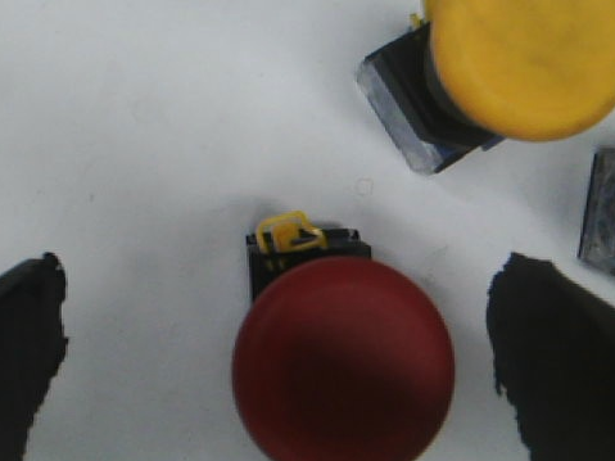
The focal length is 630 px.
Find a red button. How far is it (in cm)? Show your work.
Pixel: (346, 365)
Opposite edges: (264, 450), (422, 292)
Span in pixels = sqrt((422 - 264)^2 + (450 - 292)^2) = 223 px
True span ≈ 3.8 cm
Distance from the camera = focal length * true span / span in pixels = 630 * 3.8 / 223 = 10.7 cm
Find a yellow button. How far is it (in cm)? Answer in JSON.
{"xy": [536, 37], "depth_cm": 11.4}
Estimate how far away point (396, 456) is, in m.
0.107
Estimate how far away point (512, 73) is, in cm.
11.3
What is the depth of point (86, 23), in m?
0.183
